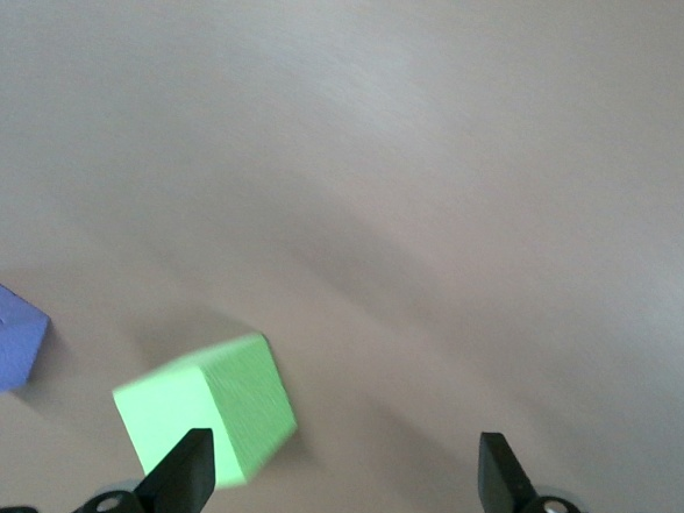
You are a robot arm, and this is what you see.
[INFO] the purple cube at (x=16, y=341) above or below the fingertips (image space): above
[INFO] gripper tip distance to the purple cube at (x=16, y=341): 10 inches
